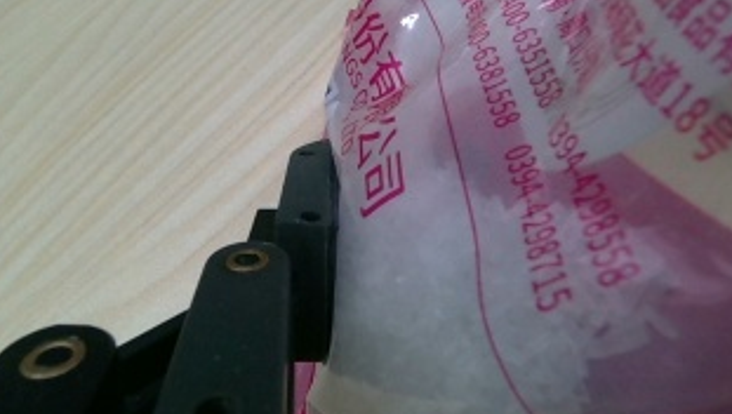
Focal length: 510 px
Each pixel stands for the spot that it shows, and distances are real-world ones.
**Question:** How far apart, point to point, are point (455, 283) and point (511, 257)?
**Answer:** ~9 millimetres

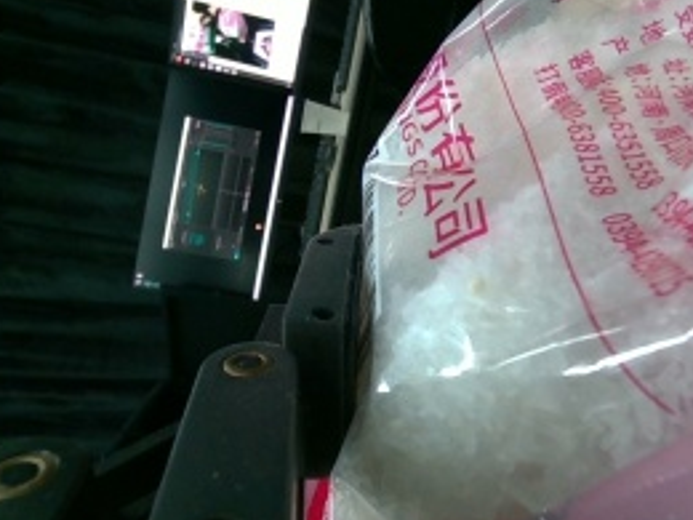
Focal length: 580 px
**Question:** How far apart, point to point, are point (337, 220) and point (139, 60)?
**Answer:** ~1089 millimetres

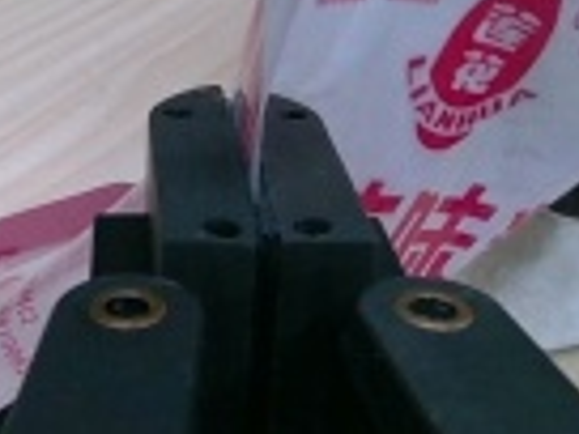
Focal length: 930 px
**Question:** How far apart, point to point, are point (202, 53) and point (74, 91)?
**Answer:** ~50 millimetres

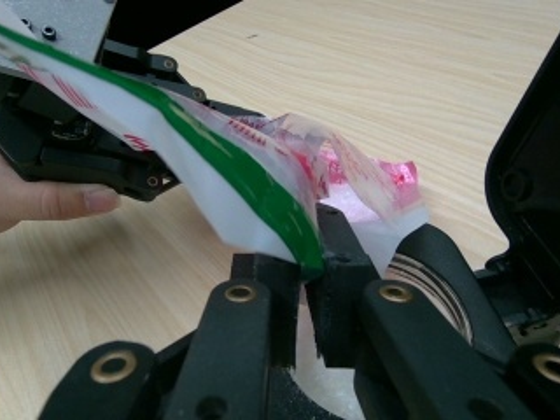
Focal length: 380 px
**Question:** How far apart, point to point, are point (151, 175) and point (212, 242)?
**Answer:** ~82 millimetres

